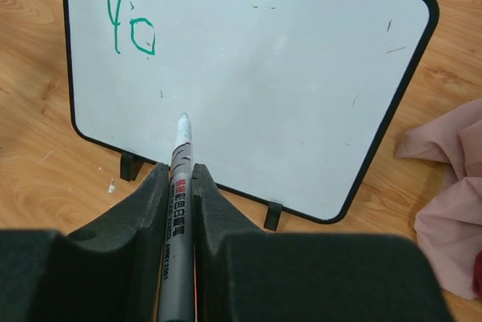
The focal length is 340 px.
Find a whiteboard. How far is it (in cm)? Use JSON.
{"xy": [270, 47], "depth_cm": 26.9}
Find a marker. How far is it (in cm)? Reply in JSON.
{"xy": [178, 302], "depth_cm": 8.0}
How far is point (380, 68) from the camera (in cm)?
24.7
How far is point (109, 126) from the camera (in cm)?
36.5
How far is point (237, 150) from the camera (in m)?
0.325
